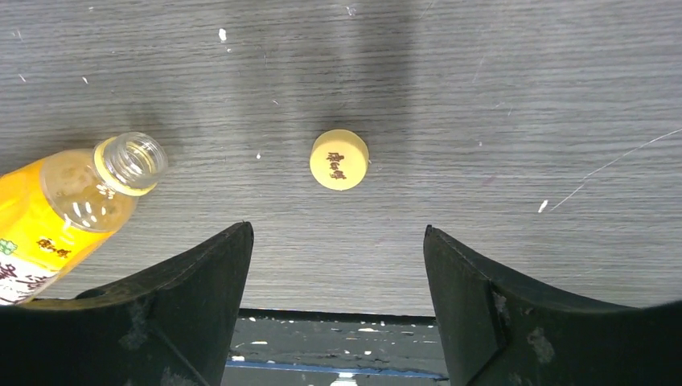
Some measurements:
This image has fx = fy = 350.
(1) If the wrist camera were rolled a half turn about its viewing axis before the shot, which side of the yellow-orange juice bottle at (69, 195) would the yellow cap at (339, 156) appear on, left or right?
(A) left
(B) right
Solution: (A)
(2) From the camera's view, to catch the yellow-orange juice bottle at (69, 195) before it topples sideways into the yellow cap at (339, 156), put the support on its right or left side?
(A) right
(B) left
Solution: (A)
